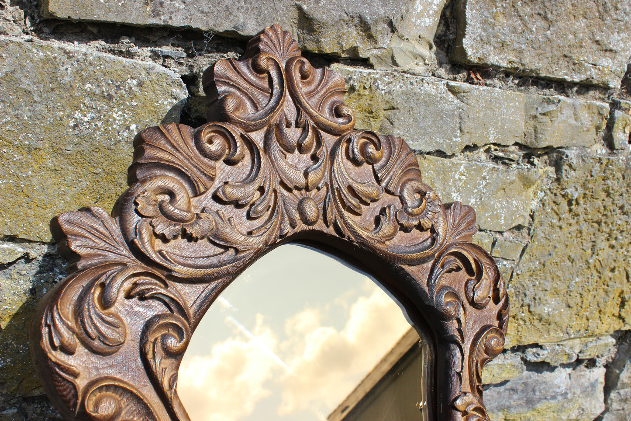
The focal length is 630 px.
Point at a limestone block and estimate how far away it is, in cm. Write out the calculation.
Pixel: (467, 113)
Edges: (346, 99), (603, 129)
Span in pixels = sqrt((603 - 346)^2 + (129 - 99)^2) = 259 px
Real span: about 33.0 cm
Distance = focal length * real span / span in pixels = 630 * 33.0 / 259 = 80.3 cm
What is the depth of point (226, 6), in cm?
67.6
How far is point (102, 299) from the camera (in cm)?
51.0
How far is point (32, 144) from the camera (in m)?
0.60
